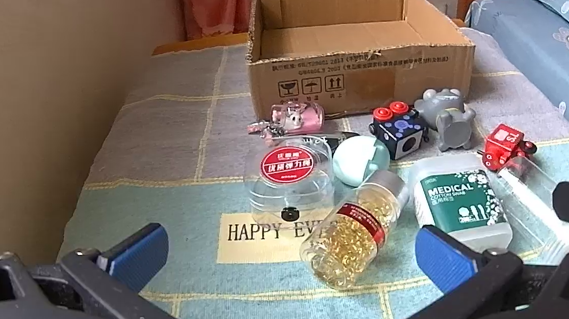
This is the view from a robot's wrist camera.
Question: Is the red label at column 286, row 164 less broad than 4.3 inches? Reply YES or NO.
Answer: YES

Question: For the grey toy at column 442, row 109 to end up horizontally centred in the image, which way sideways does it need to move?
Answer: left

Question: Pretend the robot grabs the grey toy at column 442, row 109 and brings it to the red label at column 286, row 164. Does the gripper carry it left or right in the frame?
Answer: left

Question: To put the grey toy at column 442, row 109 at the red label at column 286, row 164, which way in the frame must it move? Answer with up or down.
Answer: down

